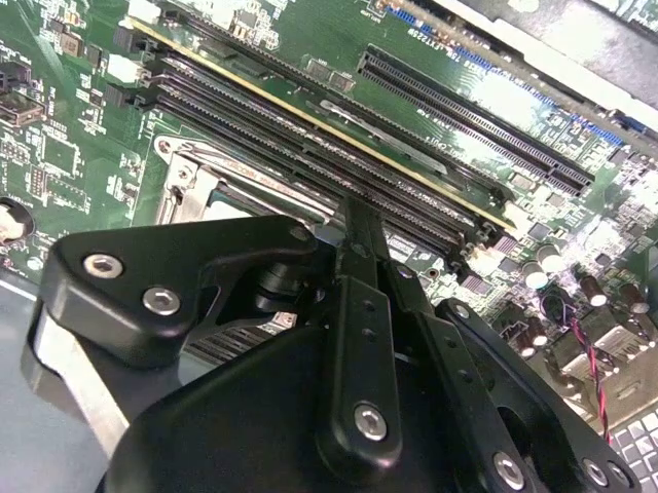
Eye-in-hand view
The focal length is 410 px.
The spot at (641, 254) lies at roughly 159mm from the camera.
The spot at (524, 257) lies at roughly 169mm from the camera.
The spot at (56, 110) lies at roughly 172mm from the camera.
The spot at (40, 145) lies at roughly 182mm from the camera.
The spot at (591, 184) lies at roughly 139mm from the camera.
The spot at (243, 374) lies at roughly 70mm from the camera.
